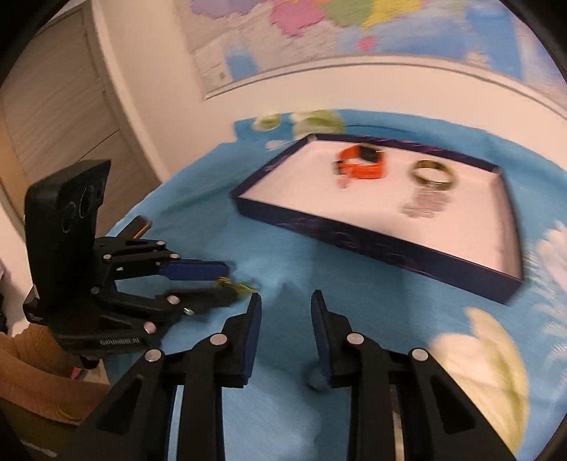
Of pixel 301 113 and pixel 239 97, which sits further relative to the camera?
pixel 239 97

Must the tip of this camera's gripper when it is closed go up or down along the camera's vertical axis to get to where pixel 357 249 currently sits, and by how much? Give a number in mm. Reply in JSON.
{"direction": "up", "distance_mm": 33}

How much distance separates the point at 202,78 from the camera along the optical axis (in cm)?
47.5

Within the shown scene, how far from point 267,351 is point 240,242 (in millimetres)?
120

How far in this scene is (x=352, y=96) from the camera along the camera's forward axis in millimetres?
320

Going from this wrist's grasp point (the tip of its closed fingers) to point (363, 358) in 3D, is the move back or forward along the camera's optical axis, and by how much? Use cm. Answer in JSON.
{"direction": "back", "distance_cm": 6.3}

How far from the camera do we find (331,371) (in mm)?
67

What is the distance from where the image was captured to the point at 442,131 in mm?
242

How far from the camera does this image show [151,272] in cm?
16.2

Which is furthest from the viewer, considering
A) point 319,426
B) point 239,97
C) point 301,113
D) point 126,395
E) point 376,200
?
point 239,97

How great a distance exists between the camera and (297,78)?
0.351 m

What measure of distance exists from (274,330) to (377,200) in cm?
16.3

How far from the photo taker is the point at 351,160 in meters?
0.279

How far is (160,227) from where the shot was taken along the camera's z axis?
0.298m

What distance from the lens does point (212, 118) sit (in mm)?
586

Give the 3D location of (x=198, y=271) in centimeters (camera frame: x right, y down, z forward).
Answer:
(-7.2, 2.1, 17.2)

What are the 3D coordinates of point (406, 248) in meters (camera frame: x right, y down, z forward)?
(0.085, 0.002, 0.135)

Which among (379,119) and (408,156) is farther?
(379,119)

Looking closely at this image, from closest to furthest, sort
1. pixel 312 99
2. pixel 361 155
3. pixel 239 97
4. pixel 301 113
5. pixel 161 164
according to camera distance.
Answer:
pixel 361 155, pixel 312 99, pixel 301 113, pixel 239 97, pixel 161 164

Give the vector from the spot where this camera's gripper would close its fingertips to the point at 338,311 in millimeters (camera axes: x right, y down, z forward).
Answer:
(36, 10, 15)

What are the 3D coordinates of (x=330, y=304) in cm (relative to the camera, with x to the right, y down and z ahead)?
(3.3, 4.2, 15.0)

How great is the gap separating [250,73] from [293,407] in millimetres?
589

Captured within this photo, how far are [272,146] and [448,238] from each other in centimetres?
35.2

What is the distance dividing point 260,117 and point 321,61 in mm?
222

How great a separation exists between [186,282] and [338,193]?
190 millimetres

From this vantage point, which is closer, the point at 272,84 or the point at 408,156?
the point at 408,156

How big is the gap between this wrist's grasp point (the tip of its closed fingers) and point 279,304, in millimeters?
33
